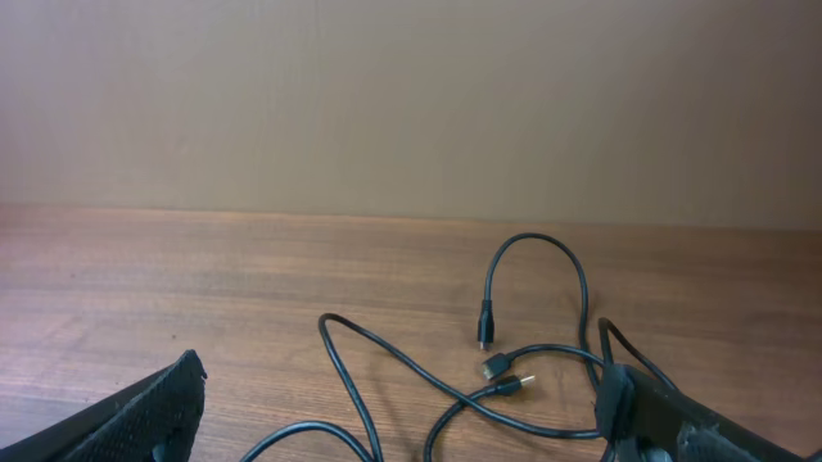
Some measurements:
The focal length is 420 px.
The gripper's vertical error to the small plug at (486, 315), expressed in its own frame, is 15.7 centimeters down.
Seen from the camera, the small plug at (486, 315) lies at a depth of 37.9 centimeters.
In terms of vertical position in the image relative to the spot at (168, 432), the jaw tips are further up.
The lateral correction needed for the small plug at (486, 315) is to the right.
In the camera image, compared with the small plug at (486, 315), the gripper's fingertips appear lower.
